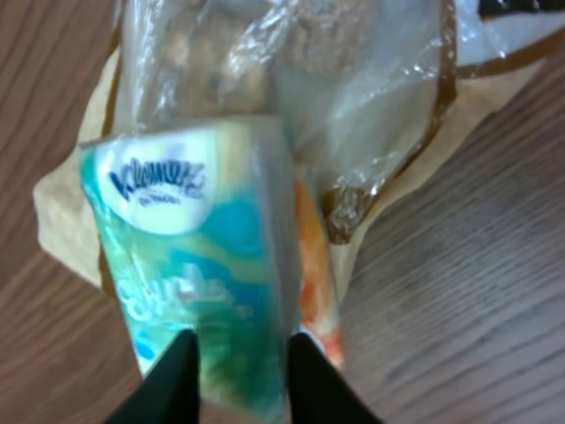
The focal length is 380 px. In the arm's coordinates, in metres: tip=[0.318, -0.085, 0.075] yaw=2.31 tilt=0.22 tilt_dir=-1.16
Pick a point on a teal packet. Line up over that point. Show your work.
Teal packet: pixel (188, 187)
Where the gripper would land: (253, 350)
Gap right in the image ≈ -0.013 m
Gap up in the image ≈ 0.042 m
Image right, in the arm's axes = (cos(yaw), sin(yaw)) = (cos(2.31), sin(2.31)) = (-0.674, 0.739)
Image up, in the arm's axes = (-sin(yaw), cos(yaw)) = (-0.739, -0.674)
Move = gap right * image right + gap up * image up = -0.013 * (-0.674, 0.739) + 0.042 * (-0.739, -0.674) = (-0.022, -0.038) m
Target = tip + move = (0.318, -0.085) + (-0.022, -0.038) = (0.296, -0.123) m
Distance to move = sqrt((-0.022)^2 + (-0.038)^2) = 0.044 m
Lined up before moving (within 0.02 m)? 0.044 >= 0.02, so no
